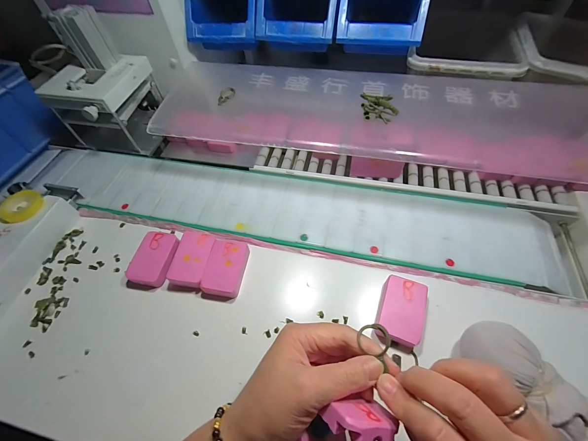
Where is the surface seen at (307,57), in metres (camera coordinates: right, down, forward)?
(0.032, -0.403, 0.678)

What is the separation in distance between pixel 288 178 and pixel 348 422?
1.130 feet

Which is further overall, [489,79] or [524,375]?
[489,79]

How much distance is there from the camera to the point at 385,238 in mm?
372

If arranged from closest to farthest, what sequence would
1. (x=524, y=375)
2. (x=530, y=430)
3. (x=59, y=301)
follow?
(x=530, y=430) → (x=524, y=375) → (x=59, y=301)

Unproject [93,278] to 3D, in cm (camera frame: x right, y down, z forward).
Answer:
(-27.1, 7.9, 37.1)

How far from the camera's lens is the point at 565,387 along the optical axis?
239 mm

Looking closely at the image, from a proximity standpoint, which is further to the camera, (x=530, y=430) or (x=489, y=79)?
(x=489, y=79)

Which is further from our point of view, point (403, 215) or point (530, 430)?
point (403, 215)

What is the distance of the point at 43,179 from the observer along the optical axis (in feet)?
1.567

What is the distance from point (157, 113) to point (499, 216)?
0.512 metres

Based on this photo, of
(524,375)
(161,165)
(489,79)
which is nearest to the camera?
(524,375)

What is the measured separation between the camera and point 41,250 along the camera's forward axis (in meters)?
0.384

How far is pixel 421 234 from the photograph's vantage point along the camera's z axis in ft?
1.217

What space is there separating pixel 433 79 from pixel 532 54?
5.31 inches

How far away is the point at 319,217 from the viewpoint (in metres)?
0.400

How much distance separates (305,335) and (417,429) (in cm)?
9.0

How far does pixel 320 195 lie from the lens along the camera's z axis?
0.423 metres

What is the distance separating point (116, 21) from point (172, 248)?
0.397 meters

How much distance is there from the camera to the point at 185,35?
1.560 feet

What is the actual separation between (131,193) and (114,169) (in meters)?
0.068

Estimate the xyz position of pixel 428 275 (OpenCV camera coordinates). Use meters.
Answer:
(0.175, 0.071, 0.356)

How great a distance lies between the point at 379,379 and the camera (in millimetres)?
188
